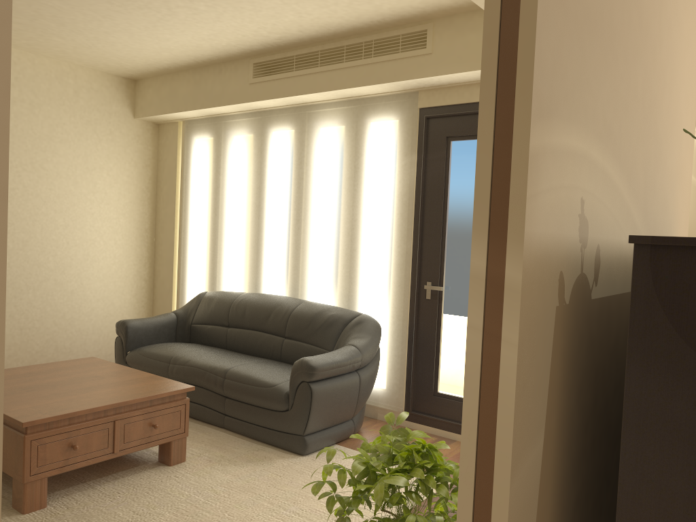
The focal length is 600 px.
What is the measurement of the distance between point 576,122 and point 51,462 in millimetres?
2998

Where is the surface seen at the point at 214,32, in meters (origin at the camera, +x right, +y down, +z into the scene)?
(-1.04, -1.78, 4.70)

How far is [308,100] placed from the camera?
5.14 metres

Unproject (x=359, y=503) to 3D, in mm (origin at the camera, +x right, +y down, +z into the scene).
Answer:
(30, 646, 1608)

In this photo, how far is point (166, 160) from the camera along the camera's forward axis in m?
6.52

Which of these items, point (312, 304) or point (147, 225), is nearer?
point (312, 304)

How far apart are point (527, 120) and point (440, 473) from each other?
99 cm

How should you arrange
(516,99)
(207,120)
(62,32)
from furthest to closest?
(207,120)
(62,32)
(516,99)

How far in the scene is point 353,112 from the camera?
4.97 meters

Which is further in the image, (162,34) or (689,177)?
(162,34)

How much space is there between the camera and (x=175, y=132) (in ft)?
21.1

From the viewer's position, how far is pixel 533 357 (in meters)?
1.25

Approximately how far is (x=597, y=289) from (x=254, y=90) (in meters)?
4.26

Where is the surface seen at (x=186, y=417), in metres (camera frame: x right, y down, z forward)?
(-1.01, 0.98, 3.77)

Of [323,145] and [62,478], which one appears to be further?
[323,145]

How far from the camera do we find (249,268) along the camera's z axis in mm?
5728

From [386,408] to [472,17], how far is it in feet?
9.67

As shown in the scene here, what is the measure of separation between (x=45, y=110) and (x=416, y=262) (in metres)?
3.78

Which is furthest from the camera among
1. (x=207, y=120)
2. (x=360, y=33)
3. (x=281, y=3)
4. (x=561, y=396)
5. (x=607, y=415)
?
(x=207, y=120)

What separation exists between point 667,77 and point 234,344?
12.9ft

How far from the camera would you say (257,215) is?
5.66m

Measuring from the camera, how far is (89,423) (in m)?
3.25

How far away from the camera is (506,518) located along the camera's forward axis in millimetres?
1188
